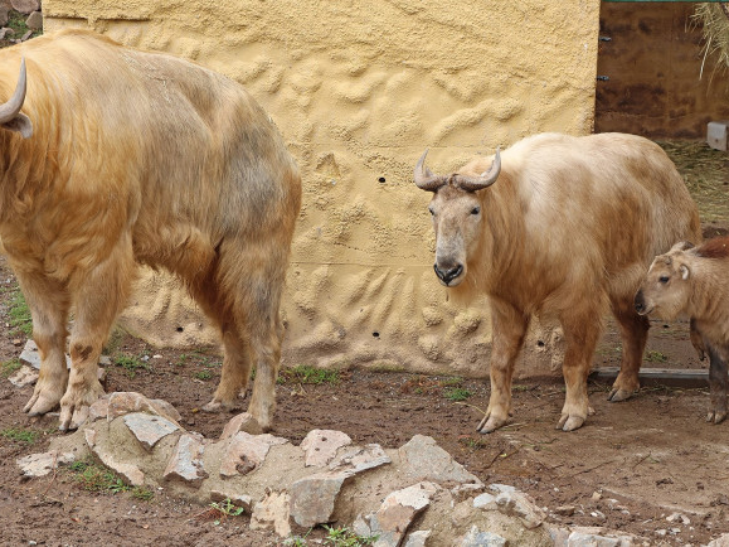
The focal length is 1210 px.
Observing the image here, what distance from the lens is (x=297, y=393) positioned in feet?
22.6

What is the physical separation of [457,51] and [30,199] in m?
2.82

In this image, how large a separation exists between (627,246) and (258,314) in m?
2.14

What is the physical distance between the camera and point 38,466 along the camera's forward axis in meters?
5.23

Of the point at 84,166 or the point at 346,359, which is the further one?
the point at 346,359

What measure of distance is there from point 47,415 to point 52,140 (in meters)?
1.41

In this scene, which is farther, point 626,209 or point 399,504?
point 626,209

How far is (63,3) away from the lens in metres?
6.97

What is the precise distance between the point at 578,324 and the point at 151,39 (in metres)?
2.98

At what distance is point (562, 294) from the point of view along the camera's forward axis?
20.8ft

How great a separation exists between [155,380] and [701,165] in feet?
21.2

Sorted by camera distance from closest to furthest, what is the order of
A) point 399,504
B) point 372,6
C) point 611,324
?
1. point 399,504
2. point 372,6
3. point 611,324

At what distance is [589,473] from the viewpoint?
5778 mm

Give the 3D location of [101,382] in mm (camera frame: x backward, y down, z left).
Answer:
(-6358, 576, 1393)

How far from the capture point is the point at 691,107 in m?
12.3

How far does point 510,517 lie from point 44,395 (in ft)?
8.32

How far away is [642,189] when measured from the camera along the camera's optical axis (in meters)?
6.70

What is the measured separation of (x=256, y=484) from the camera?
489 centimetres

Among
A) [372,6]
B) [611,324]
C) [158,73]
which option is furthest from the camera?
[611,324]

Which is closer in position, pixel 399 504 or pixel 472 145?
pixel 399 504

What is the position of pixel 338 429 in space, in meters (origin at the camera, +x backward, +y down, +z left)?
(-6.18, 0.80, 0.14)

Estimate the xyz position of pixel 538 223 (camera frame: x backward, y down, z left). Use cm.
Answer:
(-627, -26, -90)

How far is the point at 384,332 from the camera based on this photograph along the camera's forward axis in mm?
7313
